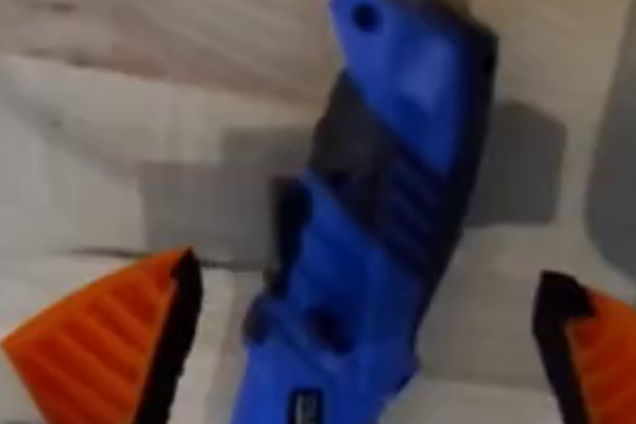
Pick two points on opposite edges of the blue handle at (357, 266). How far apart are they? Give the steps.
True size ≈ 4.5 cm
Endpoints: (278, 246), (435, 287)
Size in pixels = √((435 - 278)² + (287 - 246)²) = 162 px
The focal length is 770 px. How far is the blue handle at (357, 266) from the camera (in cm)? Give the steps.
Distance from the camera = focal length · true size / size in pixels = 770 · 4.5 / 162 = 21.4 cm
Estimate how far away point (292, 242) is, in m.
0.213
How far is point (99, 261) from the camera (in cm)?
24.6
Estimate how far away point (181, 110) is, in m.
0.223
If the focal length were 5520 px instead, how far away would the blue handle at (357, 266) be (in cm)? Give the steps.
Distance from the camera = focal length · true size / size in pixels = 5520 · 4.5 / 162 = 153.3 cm
